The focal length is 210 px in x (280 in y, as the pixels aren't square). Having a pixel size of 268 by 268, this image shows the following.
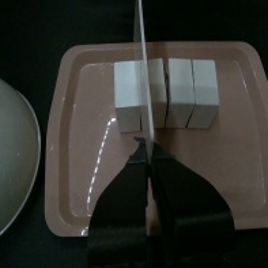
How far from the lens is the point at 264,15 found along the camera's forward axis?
24.3cm

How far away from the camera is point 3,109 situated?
17.3 centimetres

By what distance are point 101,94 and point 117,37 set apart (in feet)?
0.191

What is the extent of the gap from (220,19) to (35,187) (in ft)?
0.783

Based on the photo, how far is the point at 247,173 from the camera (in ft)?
0.629

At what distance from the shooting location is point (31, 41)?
24.4 centimetres

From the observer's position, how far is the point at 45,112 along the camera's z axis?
0.219 metres

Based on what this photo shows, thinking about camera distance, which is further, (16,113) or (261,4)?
(261,4)

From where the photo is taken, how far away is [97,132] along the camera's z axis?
20.8 centimetres

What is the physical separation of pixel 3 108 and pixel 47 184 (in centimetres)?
5.8

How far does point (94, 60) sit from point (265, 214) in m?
0.197

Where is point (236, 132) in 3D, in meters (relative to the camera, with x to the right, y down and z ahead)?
(0.099, -0.001, 0.202)

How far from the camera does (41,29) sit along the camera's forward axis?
0.248 m

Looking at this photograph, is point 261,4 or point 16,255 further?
point 261,4

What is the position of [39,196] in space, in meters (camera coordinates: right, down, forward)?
(-0.083, 0.042, 0.194)

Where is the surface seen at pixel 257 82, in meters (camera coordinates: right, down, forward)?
(0.123, -0.039, 0.204)

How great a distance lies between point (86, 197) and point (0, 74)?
14.1 centimetres

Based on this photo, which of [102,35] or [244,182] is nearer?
[244,182]

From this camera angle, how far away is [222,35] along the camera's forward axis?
237 millimetres

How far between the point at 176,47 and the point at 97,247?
0.190 meters

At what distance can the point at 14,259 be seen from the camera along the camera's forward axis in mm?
181
